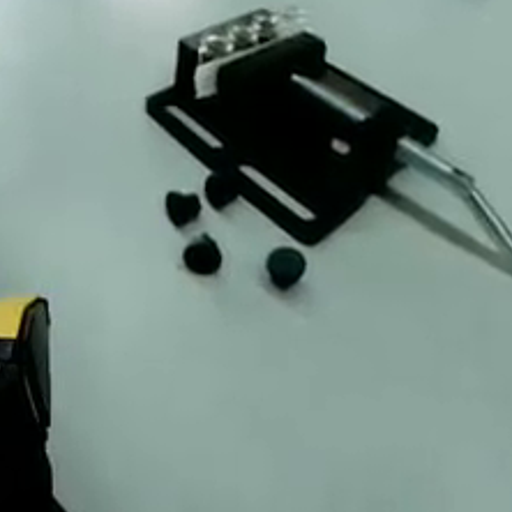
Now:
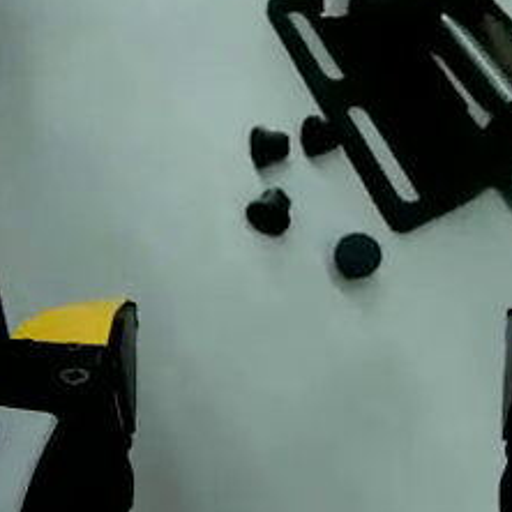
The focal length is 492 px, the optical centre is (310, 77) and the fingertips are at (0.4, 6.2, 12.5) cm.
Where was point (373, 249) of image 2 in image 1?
[297, 258]
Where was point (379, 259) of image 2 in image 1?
[304, 265]
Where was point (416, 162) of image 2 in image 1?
[304, 192]
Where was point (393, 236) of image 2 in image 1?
[306, 248]
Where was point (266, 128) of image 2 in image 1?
[179, 191]
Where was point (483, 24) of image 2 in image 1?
[326, 77]
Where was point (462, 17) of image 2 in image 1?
[309, 74]
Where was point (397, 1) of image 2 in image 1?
[255, 70]
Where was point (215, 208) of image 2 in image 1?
[153, 265]
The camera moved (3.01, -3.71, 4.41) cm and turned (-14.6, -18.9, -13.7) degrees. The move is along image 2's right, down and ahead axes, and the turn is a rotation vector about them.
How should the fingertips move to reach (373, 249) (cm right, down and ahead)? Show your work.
In image 1: (297, 258)
Lens distortion: small
With the camera's turn undone = (297, 258) rotated by (14.6, 18.9, 13.7) degrees = (431, 140)
Disparity in y = 140 - 249 = -109 px
Pixels from centre = 140 - 77 = 63 px
Depth = (focal length * move down - pixels from centre * move ahead) / disparity = (492 * (-3.71) - 63 * 4.41) / (-109) = (-1825.32 - 277.83) / (-109) = -2103.15 / (-109) = 19.3 cm
Right of the camera: about 2.6 cm
Down from the camera: about 7.1 cm
From the fingertips = (right, down, depth) - fingertips = (2.6, 7.1, 19.3) - (0.4, 6.2, 12.5) = (2.2, 0.9, 6.8) cm
Would the fingertips close on that exact spot? no
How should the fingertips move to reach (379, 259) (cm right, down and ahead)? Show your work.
In image 1: (304, 265)
Lens distortion: large, but it mostly cancels out here
With the camera's turn undone = (304, 265) rotated by (14.6, 18.9, 13.7) degrees = (436, 149)
Disparity in y = 149 - 259 = -110 px
Pixels from centre = 149 - 77 = 72 px
Depth = (focal length * move down - pixels from centre * move ahead) / disparity = (492 * (-3.71) - 72 * 4.41) / (-110) = (-1825.32 - 317.52) / (-110) = -2142.84 / (-110) = 19.5 cm
Right of the camera: about 2.9 cm
Down from the camera: about 7.6 cm
From the fingertips = (right, down, depth) - fingertips = (2.9, 7.6, 19.5) - (0.4, 6.2, 12.5) = (2.5, 1.4, 7.0) cm
Would the fingertips close on that exact spot? no
